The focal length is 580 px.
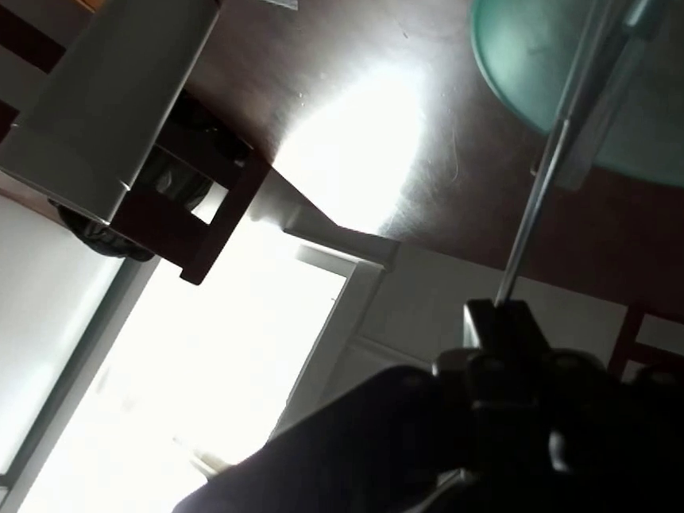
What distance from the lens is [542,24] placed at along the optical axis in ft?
0.514

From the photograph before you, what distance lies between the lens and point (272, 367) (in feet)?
6.184

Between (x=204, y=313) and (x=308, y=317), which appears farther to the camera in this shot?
(x=204, y=313)

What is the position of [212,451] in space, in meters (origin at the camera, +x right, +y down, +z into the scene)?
(-0.422, 0.643, 1.949)

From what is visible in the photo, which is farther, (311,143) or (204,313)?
(204,313)

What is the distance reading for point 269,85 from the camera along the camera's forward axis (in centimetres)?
61.2

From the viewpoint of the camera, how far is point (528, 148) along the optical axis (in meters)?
0.484

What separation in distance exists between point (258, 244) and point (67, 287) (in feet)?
1.990

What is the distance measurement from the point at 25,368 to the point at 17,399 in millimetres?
102

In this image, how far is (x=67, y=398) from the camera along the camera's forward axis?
77.53 inches

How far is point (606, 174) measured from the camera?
0.461m

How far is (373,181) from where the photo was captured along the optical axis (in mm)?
741

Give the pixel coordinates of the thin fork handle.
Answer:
(535, 206)

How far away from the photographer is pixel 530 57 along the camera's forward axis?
159 millimetres

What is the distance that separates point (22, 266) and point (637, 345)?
1.710m

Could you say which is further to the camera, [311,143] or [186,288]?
[186,288]

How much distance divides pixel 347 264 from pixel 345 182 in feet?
3.256

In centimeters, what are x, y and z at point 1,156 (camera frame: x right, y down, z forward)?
(-23.9, -7.1, 43.9)
